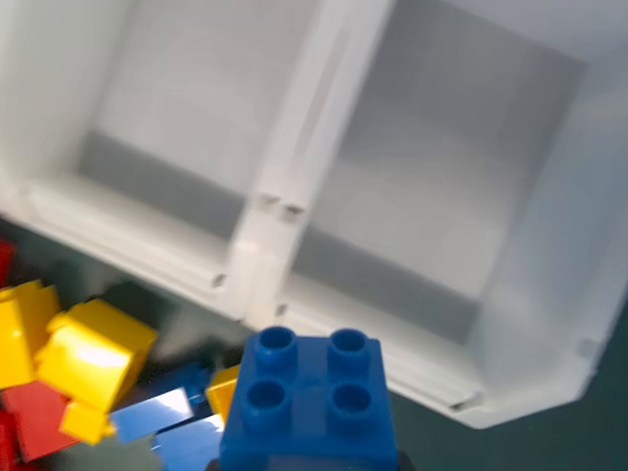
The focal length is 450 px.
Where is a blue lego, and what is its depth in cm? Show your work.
Pixel: (309, 457)
Opposite edges: (220, 461), (396, 465)
Span in the image = √((396 − 220)² + (465 − 461)²) = 176 px
Actual span ≈ 3.2 cm
Depth = focal length × actual span / span in the image = 450 × 3.2 / 176 = 8.2 cm
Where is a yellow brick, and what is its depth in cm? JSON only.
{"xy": [97, 349], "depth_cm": 21.4}
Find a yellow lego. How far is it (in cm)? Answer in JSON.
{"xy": [0, 324], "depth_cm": 21.6}
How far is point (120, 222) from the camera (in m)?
0.198
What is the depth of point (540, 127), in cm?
22.4
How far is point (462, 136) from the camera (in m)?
0.226
